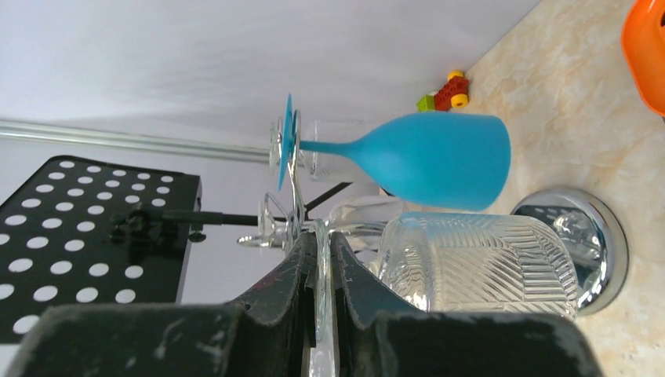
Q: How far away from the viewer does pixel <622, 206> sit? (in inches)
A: 13.3 in from the camera.
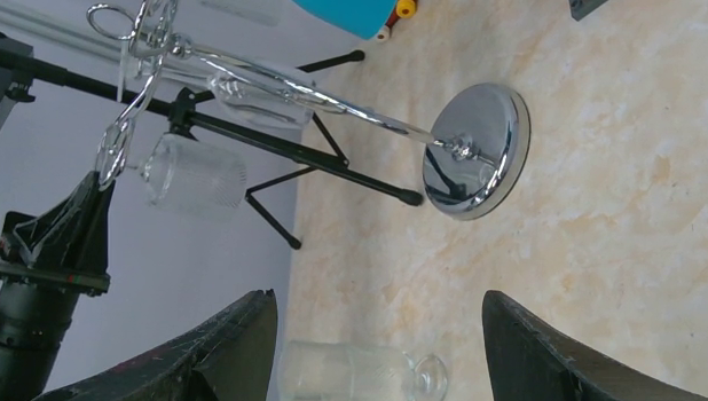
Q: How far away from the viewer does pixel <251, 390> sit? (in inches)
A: 4.7 in from the camera.
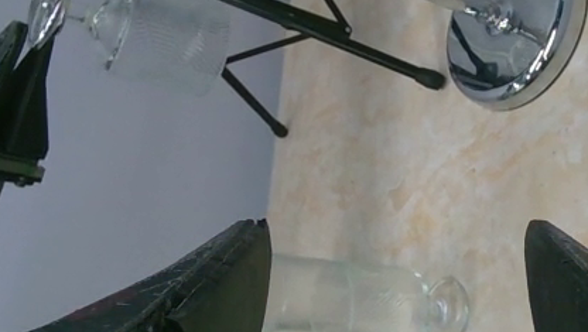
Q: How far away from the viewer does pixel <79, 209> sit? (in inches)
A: 33.2 in from the camera.
